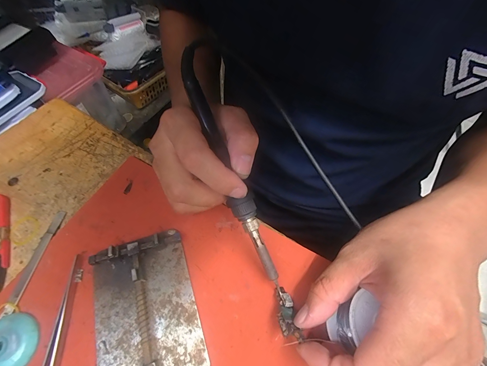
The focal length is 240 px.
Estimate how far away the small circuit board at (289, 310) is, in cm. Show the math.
Edge pixels: (282, 287), (299, 342)
True size ≈ 4.4 cm
Size in pixels = sqrt((299 - 282)^2 + (342 - 287)^2) = 58 px
Distance = focal length * true size / size in pixels = 240 * 4.4 / 58 = 18.2 cm
